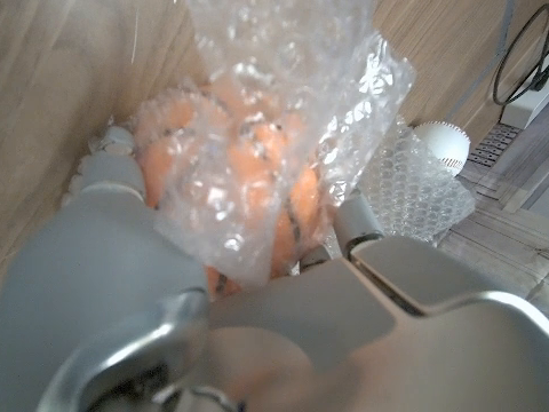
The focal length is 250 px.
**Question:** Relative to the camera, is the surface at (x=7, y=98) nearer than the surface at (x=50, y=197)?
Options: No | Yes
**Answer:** Yes

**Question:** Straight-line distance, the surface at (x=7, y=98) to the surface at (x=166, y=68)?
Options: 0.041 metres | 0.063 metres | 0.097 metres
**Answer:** 0.063 metres

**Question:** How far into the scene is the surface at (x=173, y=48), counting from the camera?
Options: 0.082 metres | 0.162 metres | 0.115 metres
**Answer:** 0.115 metres

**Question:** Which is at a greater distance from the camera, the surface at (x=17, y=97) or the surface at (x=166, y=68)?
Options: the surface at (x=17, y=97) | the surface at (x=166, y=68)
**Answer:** the surface at (x=166, y=68)

